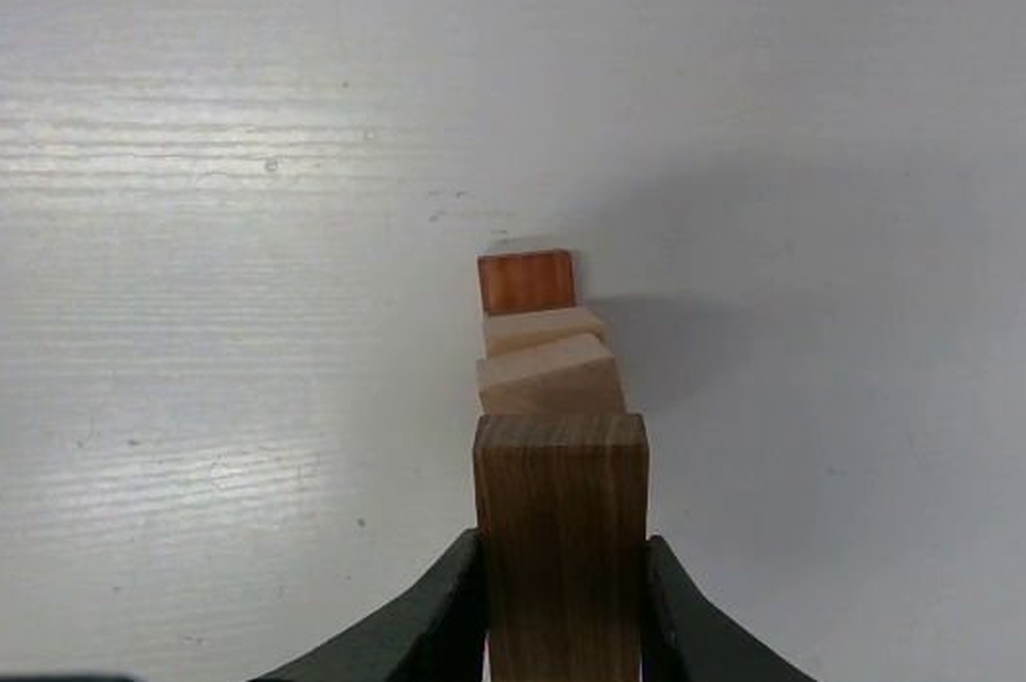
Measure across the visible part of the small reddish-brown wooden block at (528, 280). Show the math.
Physical span ~ 2.9 cm
Endpoints: (482, 286), (572, 276)
Apparent span = sqrt((572 - 482)**2 + (286 - 276)**2) = 91 px
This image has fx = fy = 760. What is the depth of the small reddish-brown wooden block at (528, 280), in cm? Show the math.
Depth = focal length * physical span / apparent span = 760 * 2.9 / 91 = 24.2 cm
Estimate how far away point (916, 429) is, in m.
0.30
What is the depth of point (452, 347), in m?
0.26
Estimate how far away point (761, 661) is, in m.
0.08
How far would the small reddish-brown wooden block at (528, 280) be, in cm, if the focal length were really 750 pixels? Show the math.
Depth = focal length * physical span / apparent span = 750 * 2.9 / 91 = 23.9 cm
